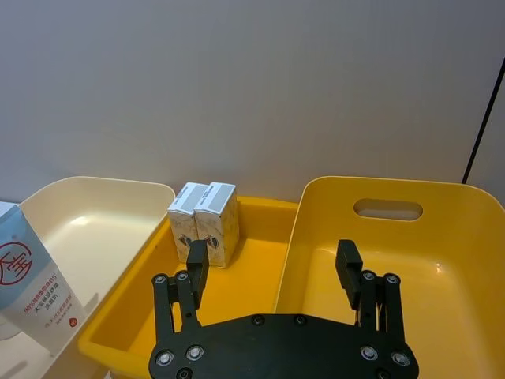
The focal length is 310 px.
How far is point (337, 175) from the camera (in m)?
0.384
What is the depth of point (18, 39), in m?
0.392
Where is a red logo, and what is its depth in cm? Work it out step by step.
Pixel: (14, 253)
Edges: (15, 242), (15, 283)
Apparent size = 283 - 242 = 41 px
Real size ≈ 3.7 cm
Distance from the camera = focal length * real size / apparent size = 310 * 3.7 / 41 = 28.0 cm
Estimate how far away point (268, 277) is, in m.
0.407
